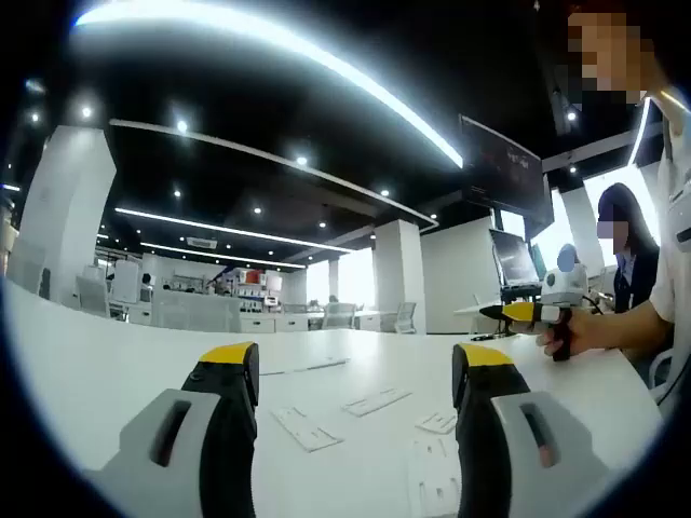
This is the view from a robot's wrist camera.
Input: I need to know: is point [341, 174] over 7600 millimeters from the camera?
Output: No.
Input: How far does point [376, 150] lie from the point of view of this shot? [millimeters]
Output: About 2949 millimeters.
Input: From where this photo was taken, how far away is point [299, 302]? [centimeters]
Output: About 561.5 centimeters.
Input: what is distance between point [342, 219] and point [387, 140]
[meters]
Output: About 2.477 meters.
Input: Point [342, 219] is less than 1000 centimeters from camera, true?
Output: Yes.
